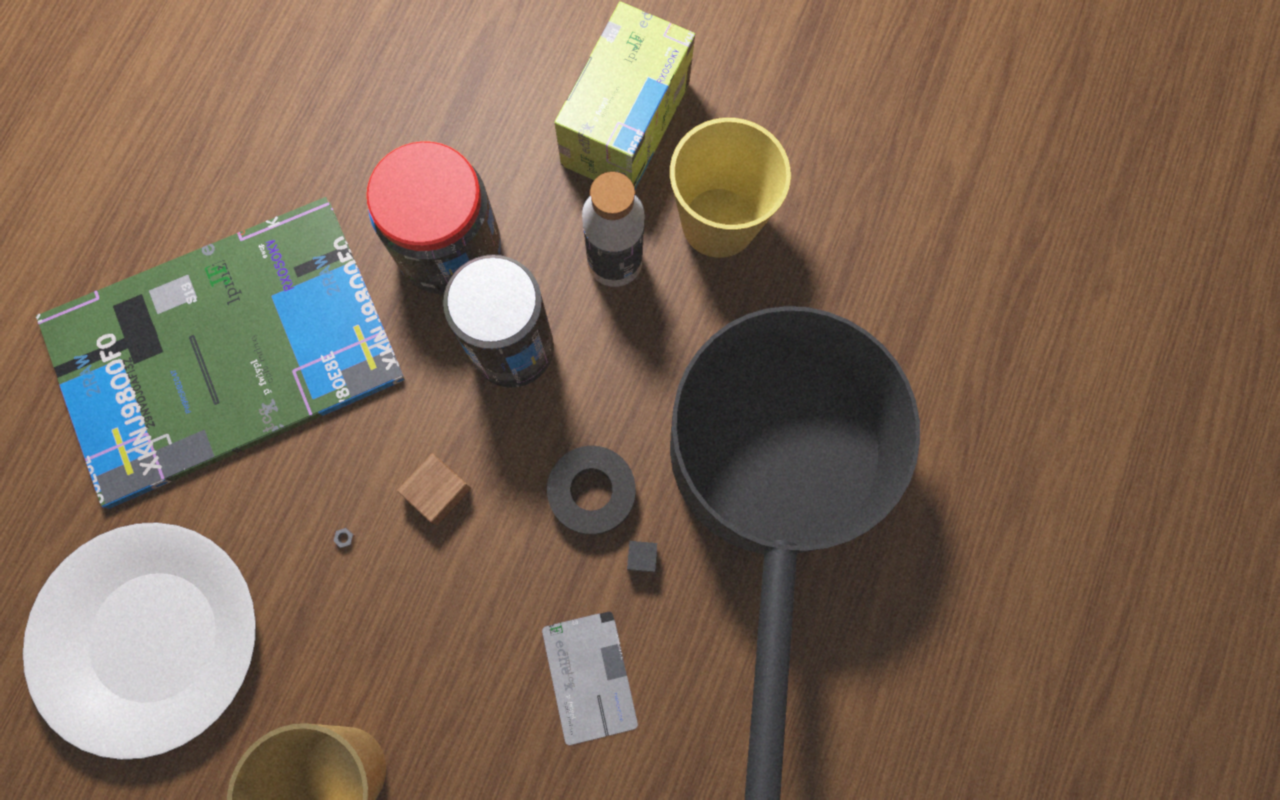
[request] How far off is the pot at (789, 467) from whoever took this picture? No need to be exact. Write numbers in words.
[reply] Twenty-nine inches
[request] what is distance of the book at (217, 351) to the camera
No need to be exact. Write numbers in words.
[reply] Twenty-nine inches
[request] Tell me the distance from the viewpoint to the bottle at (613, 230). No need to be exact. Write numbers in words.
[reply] Twenty-six inches
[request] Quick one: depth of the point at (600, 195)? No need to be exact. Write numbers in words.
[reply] Twenty-six inches
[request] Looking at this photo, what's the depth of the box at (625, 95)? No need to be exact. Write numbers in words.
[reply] Twenty-nine inches
